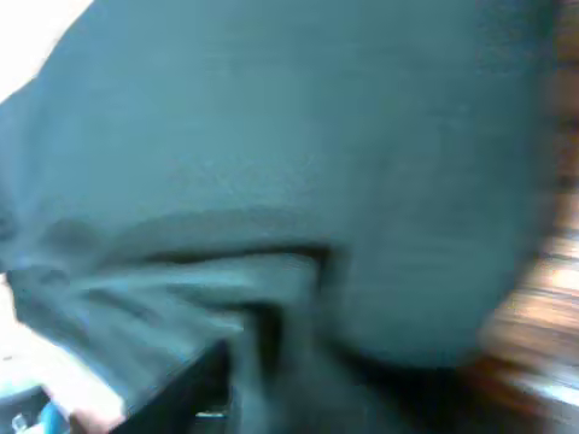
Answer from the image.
Report the depth value at point <246, 273>.
(A) 0.081 metres
(B) 0.133 metres
(C) 0.049 metres
(D) 0.030 metres
Answer:
(B)
Is it the case that point <121, 274> is closer to the camera than point <533, 344>?
(A) Yes
(B) No
Answer:
(B)
How much distance separates the camera from point <578, 367>?
(A) 0.067 metres
(B) 0.133 metres
(C) 0.034 metres
(D) 0.017 metres
Answer:
(A)
Which of these two is further from the camera: point <285, 72>, point <571, 400>?
(A) point <571, 400>
(B) point <285, 72>
Answer:
(B)
Depth reading at point <316, 305>?
(A) 0.052 metres
(B) 0.114 metres
Answer:
(B)
